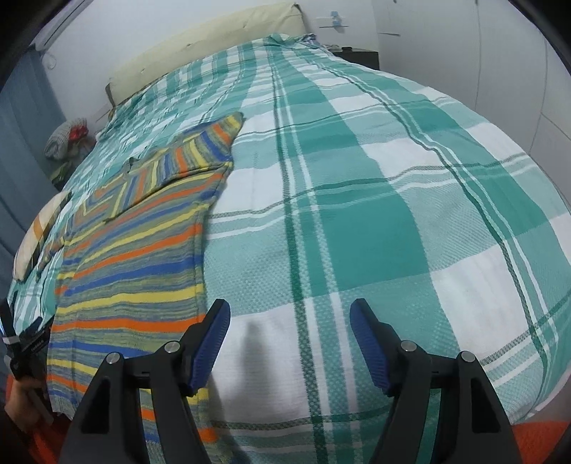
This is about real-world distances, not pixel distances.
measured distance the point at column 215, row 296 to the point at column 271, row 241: 6.1 centimetres
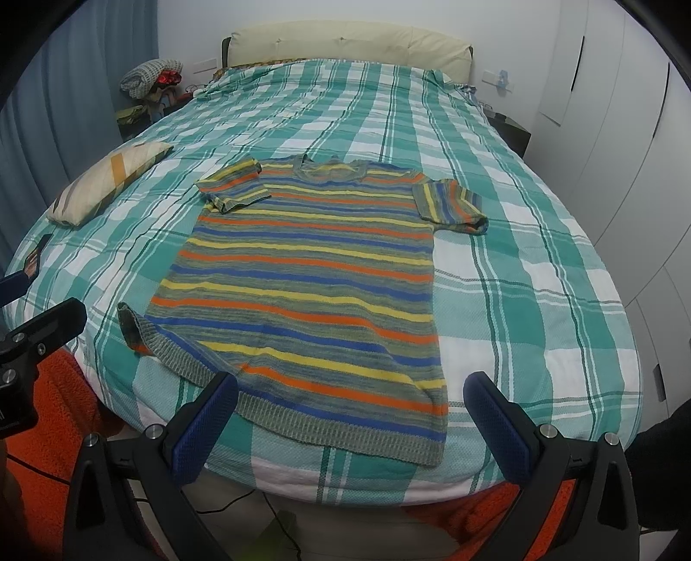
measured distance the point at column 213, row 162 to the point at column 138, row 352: 48.9 centimetres
